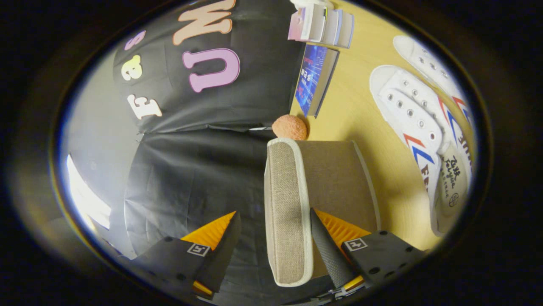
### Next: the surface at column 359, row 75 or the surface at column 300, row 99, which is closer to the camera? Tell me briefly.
Looks like the surface at column 359, row 75.

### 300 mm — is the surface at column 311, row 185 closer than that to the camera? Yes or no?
Yes.

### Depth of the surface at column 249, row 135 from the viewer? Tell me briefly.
937 mm or so.

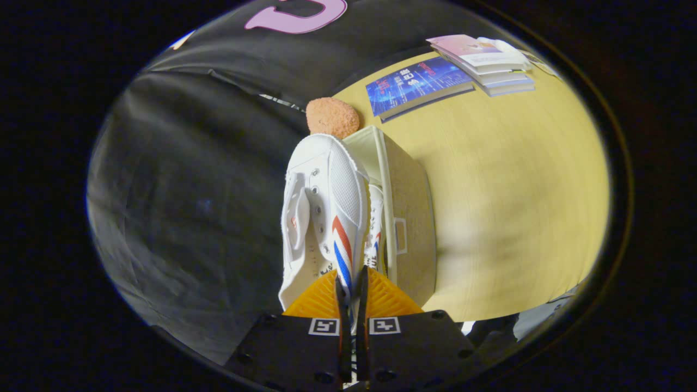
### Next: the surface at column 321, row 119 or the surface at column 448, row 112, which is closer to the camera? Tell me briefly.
Looks like the surface at column 448, row 112.

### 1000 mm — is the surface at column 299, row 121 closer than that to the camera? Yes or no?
Yes.

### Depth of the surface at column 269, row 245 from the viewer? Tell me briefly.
588 mm or so.

